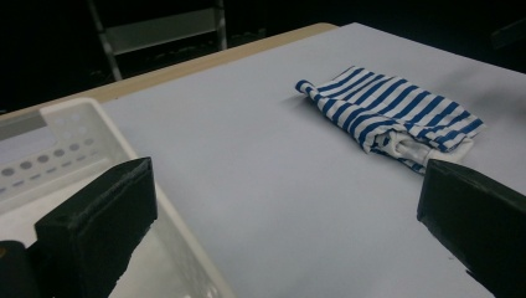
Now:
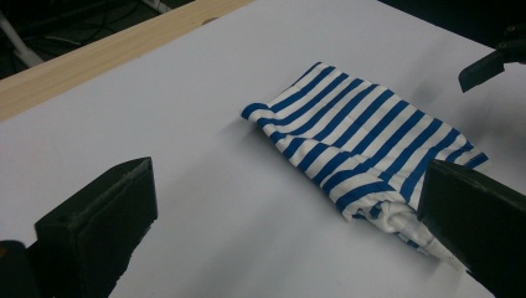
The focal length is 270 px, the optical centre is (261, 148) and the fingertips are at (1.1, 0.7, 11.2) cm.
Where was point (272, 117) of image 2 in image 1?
[316, 90]
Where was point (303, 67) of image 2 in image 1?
[341, 72]
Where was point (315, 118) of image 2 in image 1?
[348, 97]
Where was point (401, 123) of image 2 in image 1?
[412, 98]
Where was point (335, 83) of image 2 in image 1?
[364, 78]
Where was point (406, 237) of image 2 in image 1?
[410, 161]
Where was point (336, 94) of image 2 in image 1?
[364, 84]
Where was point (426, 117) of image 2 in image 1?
[431, 95]
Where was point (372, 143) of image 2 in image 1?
[390, 112]
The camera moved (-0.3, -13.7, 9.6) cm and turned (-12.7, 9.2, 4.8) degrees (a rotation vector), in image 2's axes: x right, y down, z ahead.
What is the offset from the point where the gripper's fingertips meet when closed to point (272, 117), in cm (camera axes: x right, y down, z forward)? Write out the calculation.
Match in image 1: (316, 90)
Lens distortion: small
Without the rotation = (316, 90) rotated by (12.7, -9.2, -4.8) degrees = (266, 22)
Parallax in y = 22 − 117 = -95 px
Pixels from centre = 22 − 148 = -126 px
Depth = (focal length × move down − pixels from centre × move ahead) / parallax = (270 × (-13.7) − (-126) × 9.6) / (-95) = (-3699 − (-1209.6)) / (-95) = -2489.4 / (-95) = 26.2 cm
Right of the camera = (x − centre x) × depth / focal length = (272 − 261) × 26.2 / 270 = 1.1 cm
Down from the camera = (y − centre y) × depth / focal length = (117 − 148) × 26.2 / 270 = -3.0 cm
From the fingertips = (right, down, depth) − fingertips = (1.1, -3.0, 26.2) − (1.1, 0.7, 11.2) = (0.0, -3.7, 15.0) cm
Between the fingers? no
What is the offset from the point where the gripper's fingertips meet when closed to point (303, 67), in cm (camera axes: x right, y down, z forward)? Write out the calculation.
Match in image 1: (341, 72)
Lens distortion: small
Without the rotation = (341, 72) rotated by (12.7, -9.2, -4.8) degrees = (291, 1)
Parallax in y = 1 − 67 = -66 px
Pixels from centre = 1 − 148 = -147 px
Depth = (focal length × move down − pixels from centre × move ahead) / parallax = (270 × (-13.7) − (-147) × 9.6) / (-66) = (-3699 − (-1411.2)) / (-66) = -2287.8 / (-66) = 34.7 cm
Right of the camera = (x − centre x) × depth / focal length = (303 − 261) × 34.7 / 270 = 5.4 cm
Down from the camera = (y − centre y) × depth / focal length = (67 − 148) × 34.7 / 270 = -10.4 cm
From the fingertips = (right, down, depth) − fingertips = (5.4, -10.4, 34.7) − (1.1, 0.7, 11.2) = (4.3, -11.1, 23.5) cm
Between the fingers? no
